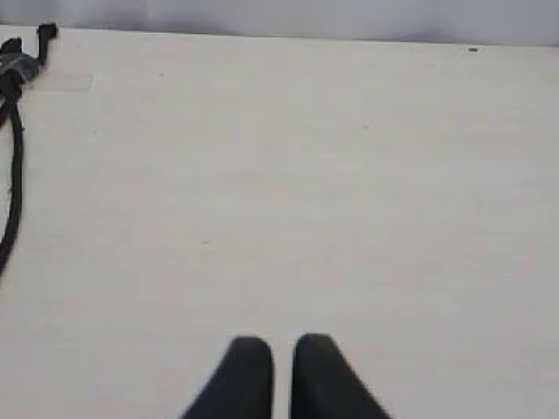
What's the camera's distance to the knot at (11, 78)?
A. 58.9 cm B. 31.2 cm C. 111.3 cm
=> A.
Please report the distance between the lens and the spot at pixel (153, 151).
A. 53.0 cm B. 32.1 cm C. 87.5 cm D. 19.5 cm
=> A.
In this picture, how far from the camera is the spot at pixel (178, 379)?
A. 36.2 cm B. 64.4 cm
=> A.
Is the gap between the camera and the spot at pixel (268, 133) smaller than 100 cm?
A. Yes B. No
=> A.
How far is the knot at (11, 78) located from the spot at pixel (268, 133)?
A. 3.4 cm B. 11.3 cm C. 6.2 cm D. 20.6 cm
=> D.
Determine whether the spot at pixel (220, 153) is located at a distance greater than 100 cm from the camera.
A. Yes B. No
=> B.
